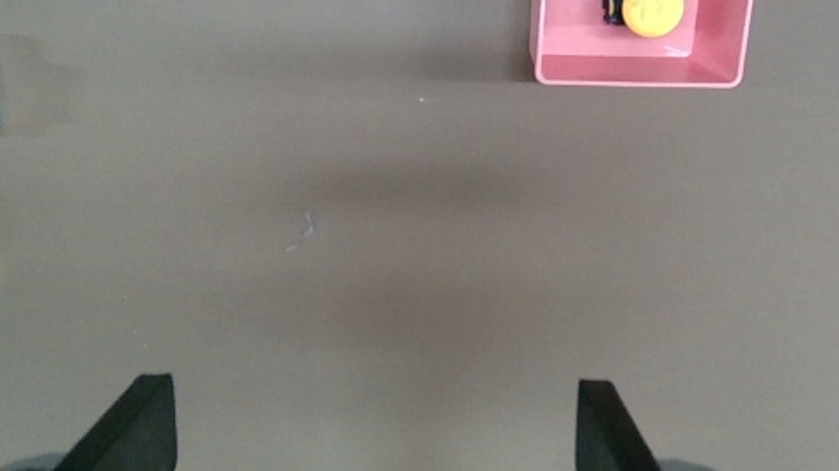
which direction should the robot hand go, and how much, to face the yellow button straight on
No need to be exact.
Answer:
Jog 6 inches right and 5 inches up.
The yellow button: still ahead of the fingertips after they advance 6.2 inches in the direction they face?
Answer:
yes
